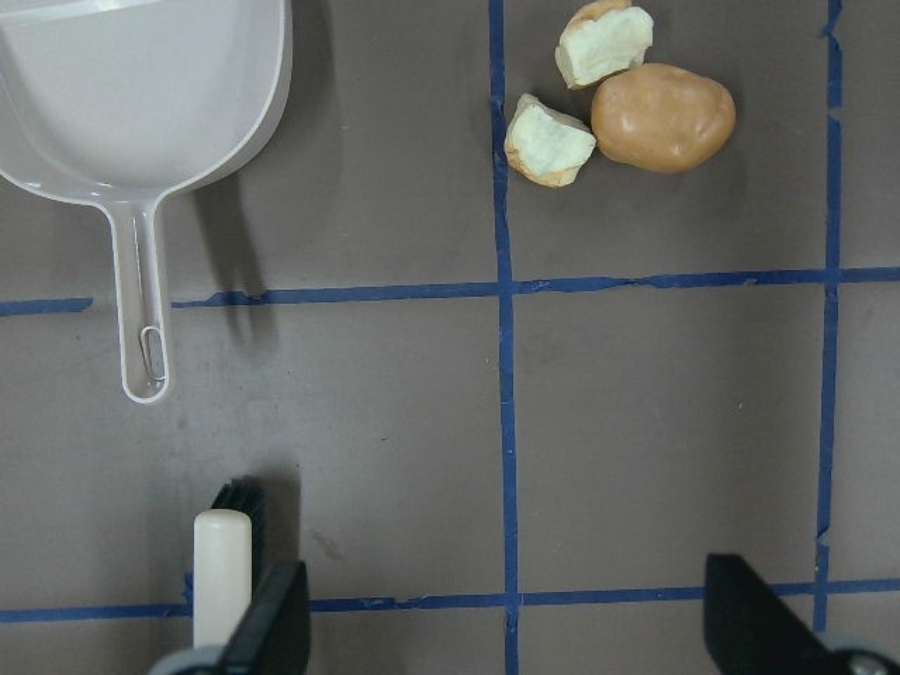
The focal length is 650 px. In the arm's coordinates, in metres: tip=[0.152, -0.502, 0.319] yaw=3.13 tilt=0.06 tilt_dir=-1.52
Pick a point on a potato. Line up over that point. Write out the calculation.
Potato: at (661, 118)
Spot straight below the gripper: (472, 395)
Error right in the picture ≈ 0.126 m
Error up in the picture ≈ 0.184 m
Picture right, in the arm's axes = (cos(yaw), sin(yaw)) = (cos(3.13), sin(3.13)) = (-1.000, 0.012)
Picture up, in the arm's axes = (-sin(yaw), cos(yaw)) = (-0.012, -1.000)
Move = error right × picture right + error up × picture up = 0.126 × (-1.000, 0.012) + 0.184 × (-0.012, -1.000) = (-0.128, -0.182) m
Goal = tip + move = (0.152, -0.502) + (-0.128, -0.182) = (0.024, -0.684) m
Distance to move = √((-0.128)² + (-0.182)²) = 0.223 m
Lined up before the move (within 0.02 m)? 0.223 ≥ 0.02, so no
